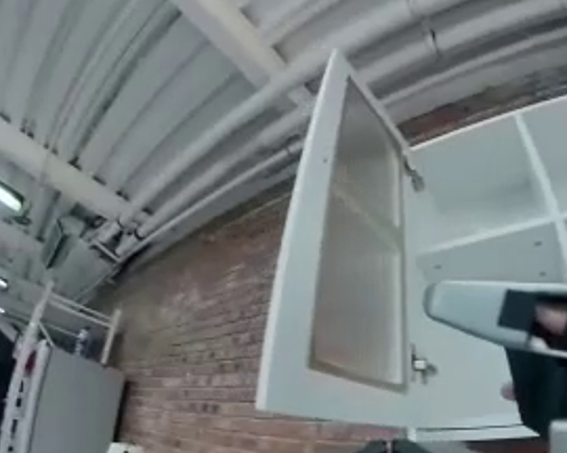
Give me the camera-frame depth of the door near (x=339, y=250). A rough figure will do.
The camera is separated from the door near (x=339, y=250) by 39 centimetres.
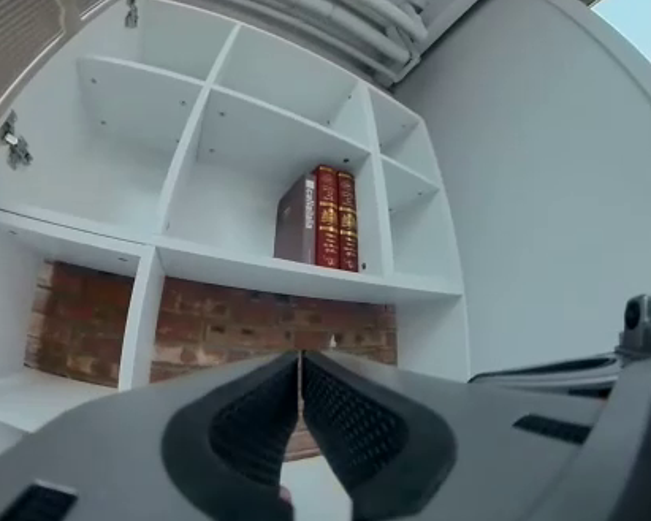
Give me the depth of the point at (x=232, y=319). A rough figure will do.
The camera is separated from the point at (x=232, y=319) by 57 centimetres.
